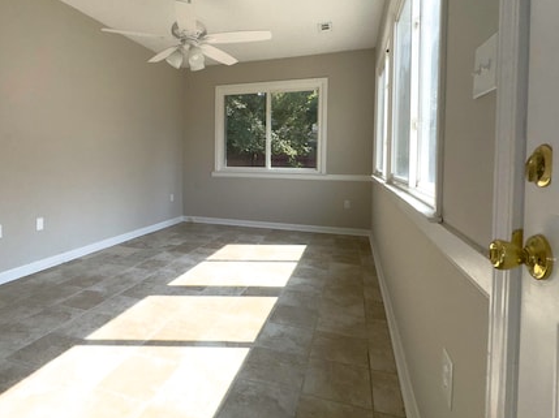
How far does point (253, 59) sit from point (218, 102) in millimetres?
858

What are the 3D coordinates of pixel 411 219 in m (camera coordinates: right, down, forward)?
(0.62, 0.03, 1.78)

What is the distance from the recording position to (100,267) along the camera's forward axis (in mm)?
3149

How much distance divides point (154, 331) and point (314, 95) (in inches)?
156

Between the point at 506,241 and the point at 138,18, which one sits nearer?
the point at 506,241

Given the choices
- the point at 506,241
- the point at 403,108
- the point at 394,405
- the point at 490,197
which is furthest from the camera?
the point at 403,108

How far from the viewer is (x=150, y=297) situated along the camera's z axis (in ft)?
8.45

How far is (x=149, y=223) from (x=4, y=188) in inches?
84.3

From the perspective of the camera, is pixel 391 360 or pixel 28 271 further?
pixel 28 271

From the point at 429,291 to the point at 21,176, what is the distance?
3201 millimetres

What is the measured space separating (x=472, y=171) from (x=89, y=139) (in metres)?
3.65

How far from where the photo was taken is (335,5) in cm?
325

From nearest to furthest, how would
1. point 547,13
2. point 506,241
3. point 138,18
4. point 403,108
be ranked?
point 547,13 < point 506,241 < point 403,108 < point 138,18

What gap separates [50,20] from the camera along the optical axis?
2726mm

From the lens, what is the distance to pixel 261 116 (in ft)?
16.9

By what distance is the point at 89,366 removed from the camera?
1715 mm

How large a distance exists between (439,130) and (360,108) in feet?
12.4

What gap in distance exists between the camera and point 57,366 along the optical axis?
5.52 ft

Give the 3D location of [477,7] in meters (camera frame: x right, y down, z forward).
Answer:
(0.48, -0.51, 0.87)

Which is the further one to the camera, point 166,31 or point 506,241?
point 166,31

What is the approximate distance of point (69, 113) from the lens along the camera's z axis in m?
3.09

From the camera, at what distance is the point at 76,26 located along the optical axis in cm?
302

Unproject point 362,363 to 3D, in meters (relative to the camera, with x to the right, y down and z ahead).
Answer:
(0.41, 0.80, 1.98)
